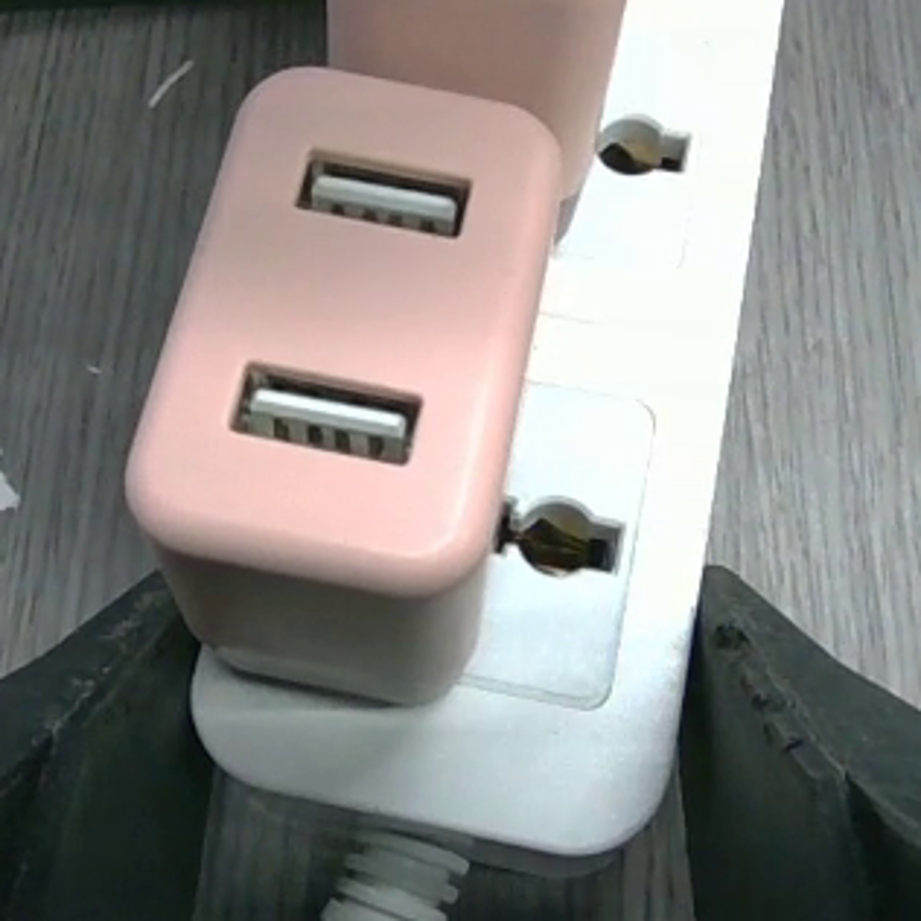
**Question:** Horizontally in the photo, is the path from the white power strip to the plug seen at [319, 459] to the right or to the left?
**Answer:** left

**Question:** Should the plug go down or up in the frame in order to reach the white power strip?
**Answer:** down

**Question:** With the gripper camera view in mind, would the plug be wider than 1 cm?
**Answer:** yes

